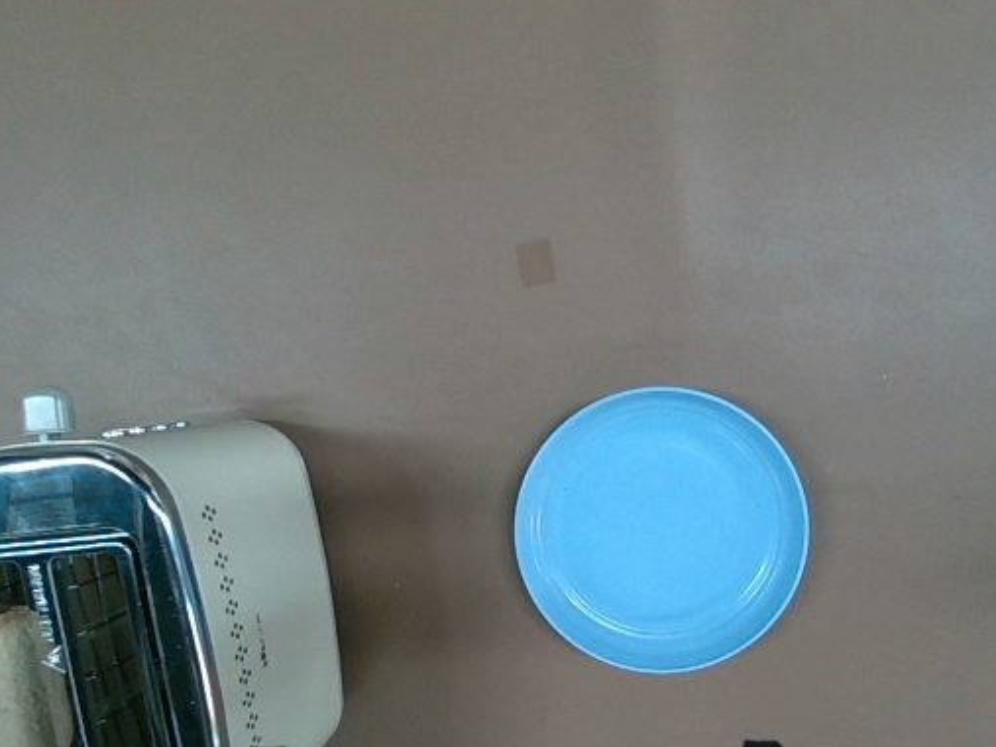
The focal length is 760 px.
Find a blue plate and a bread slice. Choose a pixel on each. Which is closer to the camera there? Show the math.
Blue plate: at (663, 508), depth ≈ 53.0 cm
Bread slice: at (2, 708), depth ≈ 38.0 cm
Depths: 38.0 < 53.0
Closer to the camera: bread slice
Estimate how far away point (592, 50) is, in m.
0.497
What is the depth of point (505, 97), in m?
0.504
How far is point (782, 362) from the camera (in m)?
0.517
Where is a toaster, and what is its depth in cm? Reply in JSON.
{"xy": [160, 547], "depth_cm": 37.3}
